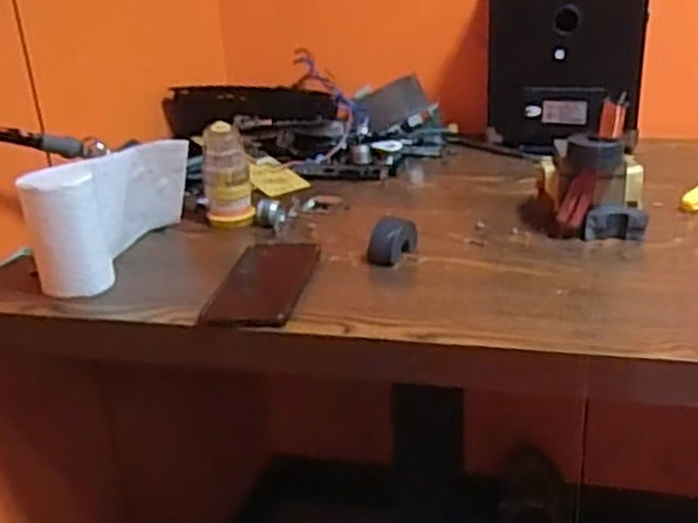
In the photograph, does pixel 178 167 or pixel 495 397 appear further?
pixel 495 397

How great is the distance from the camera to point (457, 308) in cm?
68.0

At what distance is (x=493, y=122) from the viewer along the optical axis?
108.4 centimetres

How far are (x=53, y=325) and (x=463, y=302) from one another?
19.81 inches

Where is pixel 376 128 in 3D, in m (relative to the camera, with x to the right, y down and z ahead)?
(0.040, -0.175, 1.070)

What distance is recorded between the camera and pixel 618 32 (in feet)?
3.282

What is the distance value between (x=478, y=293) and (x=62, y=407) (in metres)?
0.550

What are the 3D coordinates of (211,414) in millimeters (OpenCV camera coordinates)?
(-208, 238, 1254)

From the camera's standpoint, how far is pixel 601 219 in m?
0.781

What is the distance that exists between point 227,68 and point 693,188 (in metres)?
0.658

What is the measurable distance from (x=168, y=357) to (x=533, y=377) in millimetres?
597

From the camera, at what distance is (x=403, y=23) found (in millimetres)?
1135

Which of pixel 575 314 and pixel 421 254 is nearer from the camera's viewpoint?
pixel 575 314

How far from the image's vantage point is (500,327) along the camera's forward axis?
2.083 ft

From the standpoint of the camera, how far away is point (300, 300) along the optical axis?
0.700m

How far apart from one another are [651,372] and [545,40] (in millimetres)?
589

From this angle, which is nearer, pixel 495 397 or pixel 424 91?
pixel 424 91

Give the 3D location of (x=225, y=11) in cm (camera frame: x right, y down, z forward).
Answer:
(-16.6, -34.6, 115.5)

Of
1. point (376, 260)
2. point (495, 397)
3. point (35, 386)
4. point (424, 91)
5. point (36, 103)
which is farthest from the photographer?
point (495, 397)

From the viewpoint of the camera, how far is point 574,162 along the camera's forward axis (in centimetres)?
77.4

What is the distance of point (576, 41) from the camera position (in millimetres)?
1016

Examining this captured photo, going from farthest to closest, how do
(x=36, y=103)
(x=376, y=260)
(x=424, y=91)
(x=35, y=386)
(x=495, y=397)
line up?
(x=495, y=397), (x=424, y=91), (x=35, y=386), (x=36, y=103), (x=376, y=260)

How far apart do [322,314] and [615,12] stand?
0.594 meters
